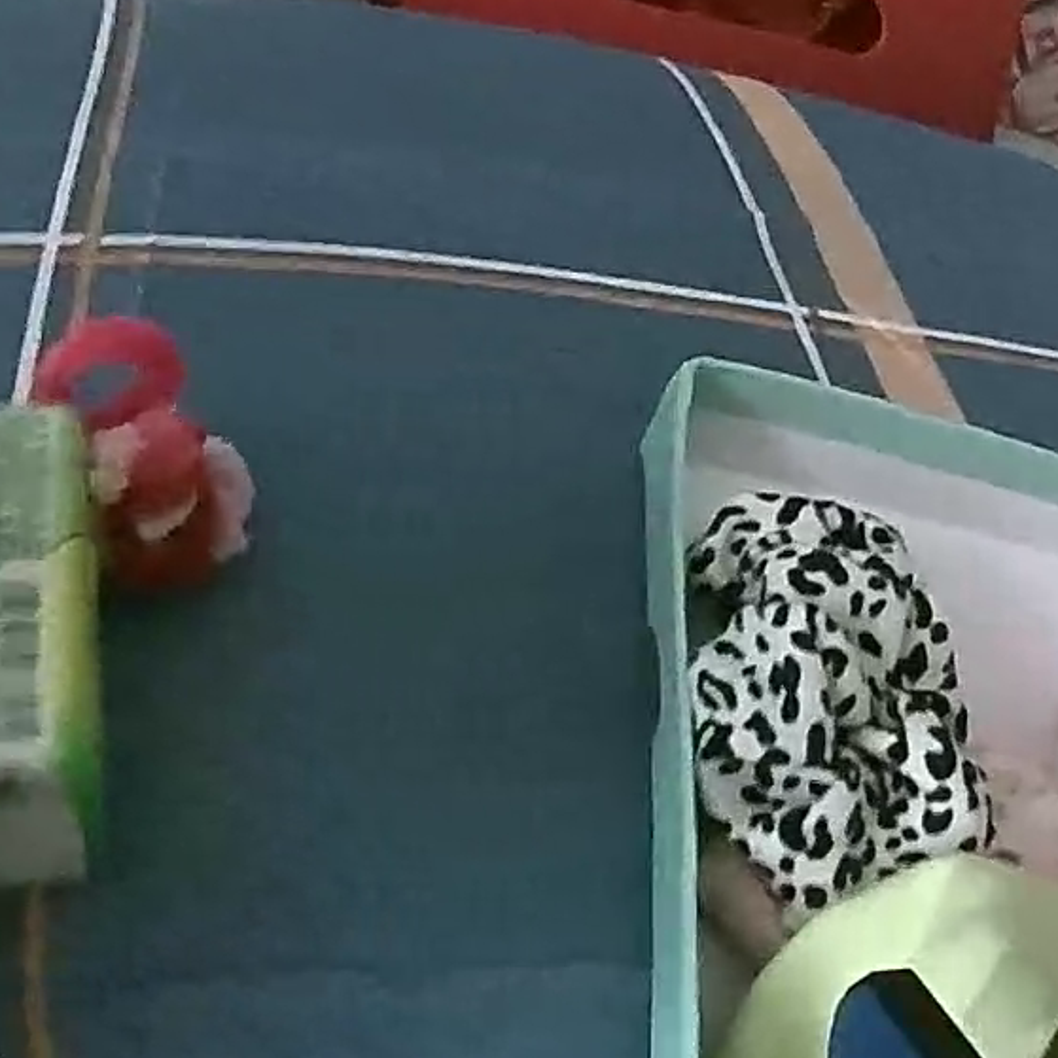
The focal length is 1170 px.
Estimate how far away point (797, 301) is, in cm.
30.9
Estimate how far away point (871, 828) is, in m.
0.184
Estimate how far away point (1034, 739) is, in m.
0.239
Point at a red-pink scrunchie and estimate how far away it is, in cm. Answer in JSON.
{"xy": [144, 481], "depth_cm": 18.3}
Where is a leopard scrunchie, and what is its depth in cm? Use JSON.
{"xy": [826, 689], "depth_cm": 18.4}
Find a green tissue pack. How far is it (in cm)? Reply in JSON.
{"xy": [21, 652], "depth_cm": 15.6}
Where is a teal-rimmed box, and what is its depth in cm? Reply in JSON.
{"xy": [665, 689], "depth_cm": 20.7}
